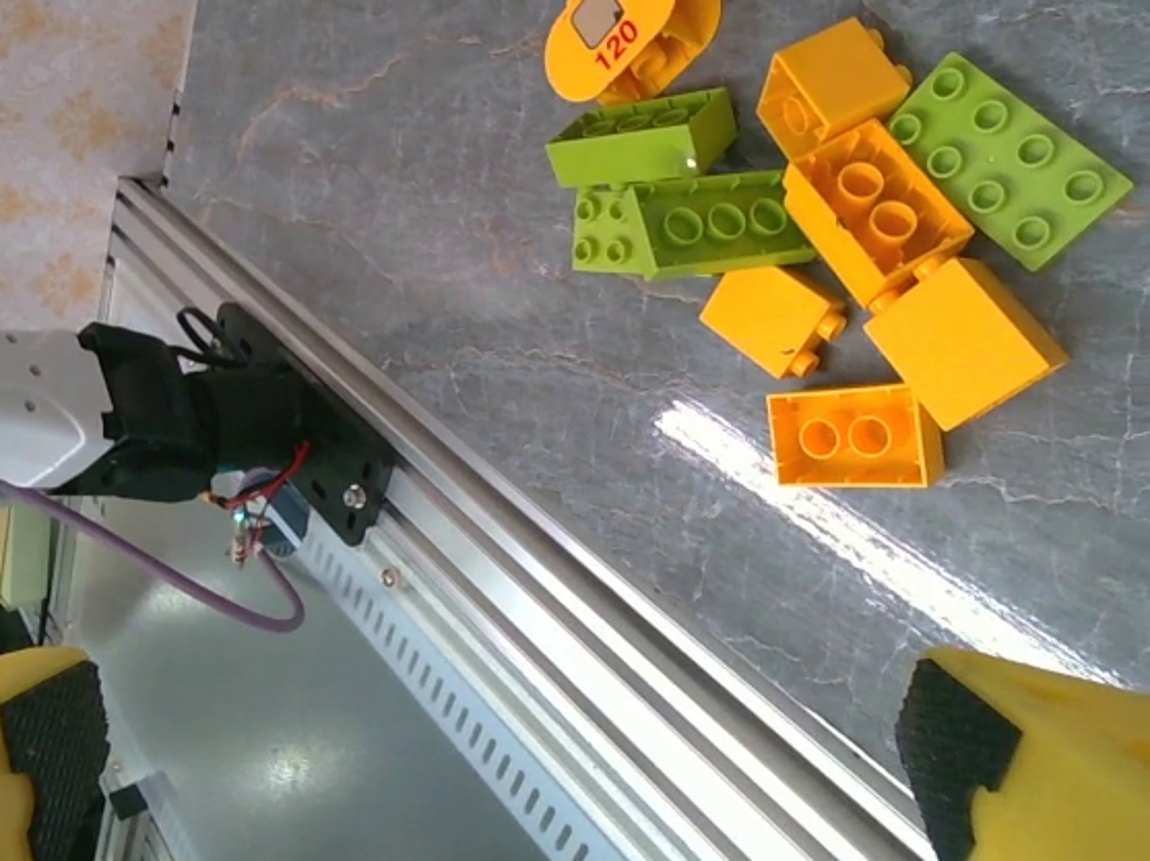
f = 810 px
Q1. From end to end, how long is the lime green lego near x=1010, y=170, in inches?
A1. A ruler laid along the lime green lego near x=1010, y=170 would read about 2.5 inches.

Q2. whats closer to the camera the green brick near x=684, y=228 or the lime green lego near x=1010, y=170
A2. Of the two, the green brick near x=684, y=228 and the lime green lego near x=1010, y=170, the one nearest the camera is the lime green lego.

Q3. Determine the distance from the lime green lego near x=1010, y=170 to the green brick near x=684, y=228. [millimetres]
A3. From the lime green lego near x=1010, y=170 to the green brick near x=684, y=228 it is 94 millimetres.

